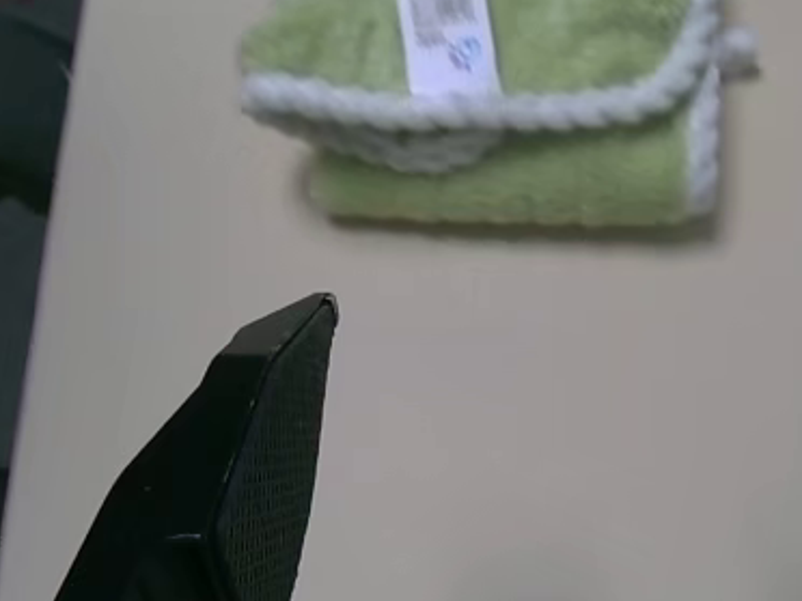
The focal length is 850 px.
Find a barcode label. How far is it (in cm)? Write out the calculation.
Pixel: (447, 37)
Edges: (404, 44), (490, 34)
Size in pixels = √((490 − 404)² + (44 − 34)²) = 87 px
Physical size ≈ 2.6 cm
Depth = focal length × physical size / size in pixels = 850 × 2.6 / 87 = 25.4 cm
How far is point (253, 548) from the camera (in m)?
0.09
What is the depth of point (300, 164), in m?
0.28
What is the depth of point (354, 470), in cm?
24.6
